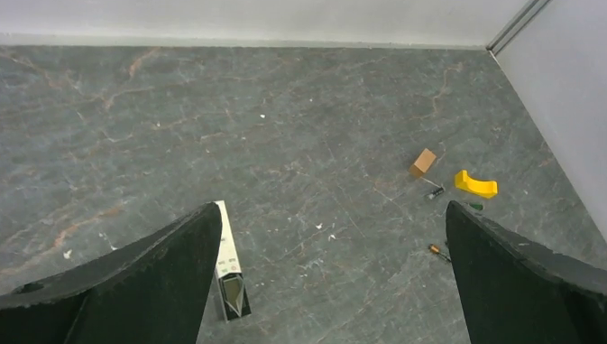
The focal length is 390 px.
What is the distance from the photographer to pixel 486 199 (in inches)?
27.61

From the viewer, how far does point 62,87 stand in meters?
0.568

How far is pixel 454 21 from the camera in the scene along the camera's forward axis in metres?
0.838

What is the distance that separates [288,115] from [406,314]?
0.362 meters

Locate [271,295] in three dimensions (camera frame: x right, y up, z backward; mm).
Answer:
(-41, -160, -517)

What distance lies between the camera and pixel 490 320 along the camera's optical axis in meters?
0.103

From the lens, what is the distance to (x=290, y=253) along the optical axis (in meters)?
0.551

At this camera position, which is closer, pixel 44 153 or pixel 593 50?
pixel 44 153

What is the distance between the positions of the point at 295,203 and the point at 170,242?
1.581 feet

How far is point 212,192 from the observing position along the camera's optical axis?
0.559m

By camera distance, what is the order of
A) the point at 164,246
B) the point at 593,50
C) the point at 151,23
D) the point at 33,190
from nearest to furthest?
the point at 164,246 < the point at 33,190 < the point at 151,23 < the point at 593,50

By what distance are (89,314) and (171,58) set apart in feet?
2.073

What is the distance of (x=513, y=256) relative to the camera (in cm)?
8.9

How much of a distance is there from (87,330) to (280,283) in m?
0.470

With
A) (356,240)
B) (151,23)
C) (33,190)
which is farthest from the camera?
(151,23)

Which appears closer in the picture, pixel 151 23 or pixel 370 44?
pixel 151 23

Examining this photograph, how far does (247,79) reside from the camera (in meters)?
0.668

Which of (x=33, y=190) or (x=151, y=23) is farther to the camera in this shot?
(x=151, y=23)

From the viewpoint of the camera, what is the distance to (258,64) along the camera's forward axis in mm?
690

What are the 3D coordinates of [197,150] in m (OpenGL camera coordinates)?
(-0.153, 0.032, -0.582)

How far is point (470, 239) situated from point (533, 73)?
3.127 feet

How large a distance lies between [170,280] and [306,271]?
0.454 m

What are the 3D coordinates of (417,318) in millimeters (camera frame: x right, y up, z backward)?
(166, -212, -558)
